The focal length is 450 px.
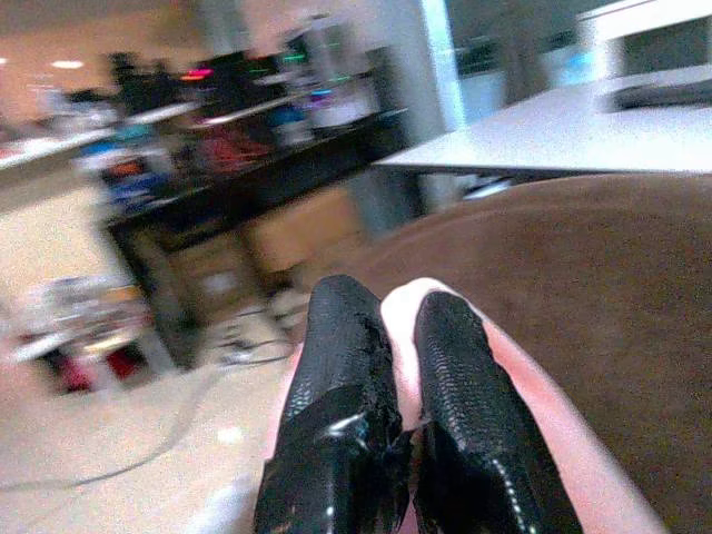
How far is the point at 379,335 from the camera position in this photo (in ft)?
0.237

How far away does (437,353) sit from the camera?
0.068m

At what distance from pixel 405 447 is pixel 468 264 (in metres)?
0.586

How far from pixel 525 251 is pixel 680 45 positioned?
808 mm

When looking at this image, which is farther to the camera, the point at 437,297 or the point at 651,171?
the point at 651,171

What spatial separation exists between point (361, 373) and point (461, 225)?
0.613m

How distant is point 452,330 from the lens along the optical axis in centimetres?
7.2

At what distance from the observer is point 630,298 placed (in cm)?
46.0

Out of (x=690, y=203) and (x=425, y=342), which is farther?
(x=690, y=203)

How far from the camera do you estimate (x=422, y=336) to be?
7.4 cm

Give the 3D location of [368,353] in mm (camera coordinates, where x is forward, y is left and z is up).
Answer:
(67, -2, -13)

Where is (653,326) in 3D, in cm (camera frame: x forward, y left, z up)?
(43.6, -28.9, -6.1)

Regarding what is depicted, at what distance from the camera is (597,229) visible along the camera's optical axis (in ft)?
1.662

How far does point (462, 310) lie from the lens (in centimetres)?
7.8

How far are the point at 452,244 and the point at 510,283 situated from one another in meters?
0.106

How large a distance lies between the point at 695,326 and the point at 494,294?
22.8 centimetres

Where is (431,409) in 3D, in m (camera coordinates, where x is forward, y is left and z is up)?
(0.064, -0.011, -0.021)

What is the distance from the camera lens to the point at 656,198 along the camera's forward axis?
1.570ft

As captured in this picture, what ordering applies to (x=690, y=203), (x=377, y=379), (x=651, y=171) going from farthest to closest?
(x=651, y=171) → (x=690, y=203) → (x=377, y=379)

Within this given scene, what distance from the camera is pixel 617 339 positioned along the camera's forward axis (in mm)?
465

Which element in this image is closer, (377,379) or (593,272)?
(377,379)

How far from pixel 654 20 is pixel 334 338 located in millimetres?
1296

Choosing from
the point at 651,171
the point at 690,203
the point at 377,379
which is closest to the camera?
the point at 377,379
